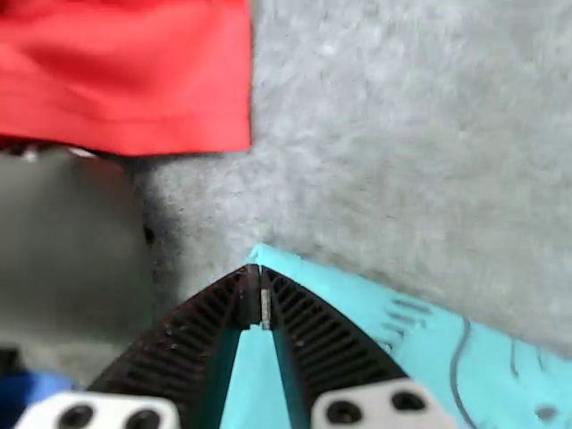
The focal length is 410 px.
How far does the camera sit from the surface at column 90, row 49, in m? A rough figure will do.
The depth is 0.14 m.
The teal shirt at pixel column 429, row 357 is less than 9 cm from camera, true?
no
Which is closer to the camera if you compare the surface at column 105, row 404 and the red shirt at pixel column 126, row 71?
The surface at column 105, row 404.
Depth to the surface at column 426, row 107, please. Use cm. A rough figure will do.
That's 16 cm.
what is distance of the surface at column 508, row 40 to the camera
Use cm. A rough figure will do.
About 15 cm.
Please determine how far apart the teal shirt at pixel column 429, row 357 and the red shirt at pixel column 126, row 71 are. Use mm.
It comes to 168 mm.
